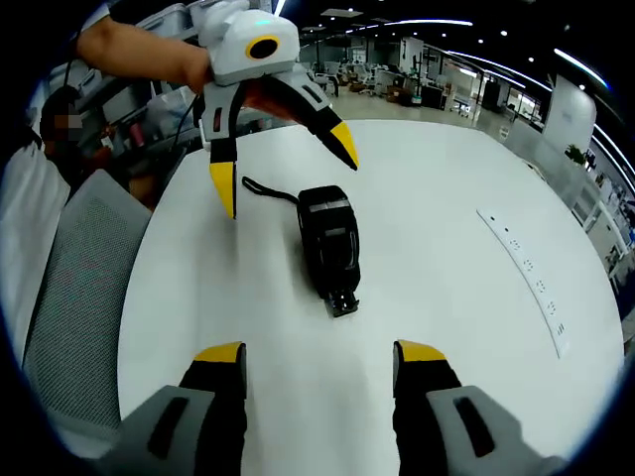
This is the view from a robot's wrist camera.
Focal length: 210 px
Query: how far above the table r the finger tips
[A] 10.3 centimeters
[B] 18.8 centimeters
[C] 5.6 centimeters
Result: C
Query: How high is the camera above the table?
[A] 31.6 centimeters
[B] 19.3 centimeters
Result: B
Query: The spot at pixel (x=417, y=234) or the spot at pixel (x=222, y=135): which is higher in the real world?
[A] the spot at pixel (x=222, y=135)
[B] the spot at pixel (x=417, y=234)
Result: A
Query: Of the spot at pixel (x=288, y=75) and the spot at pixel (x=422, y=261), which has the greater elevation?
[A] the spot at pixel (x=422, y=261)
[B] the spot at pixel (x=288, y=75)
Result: B
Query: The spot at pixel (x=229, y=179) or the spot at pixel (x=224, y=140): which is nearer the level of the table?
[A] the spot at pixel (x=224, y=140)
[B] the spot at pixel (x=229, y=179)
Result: B
